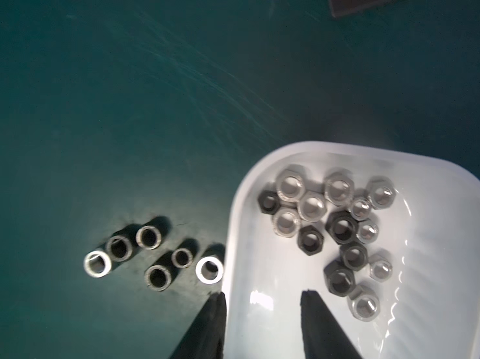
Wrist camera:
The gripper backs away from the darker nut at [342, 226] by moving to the left.
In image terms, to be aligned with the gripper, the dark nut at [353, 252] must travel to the left.
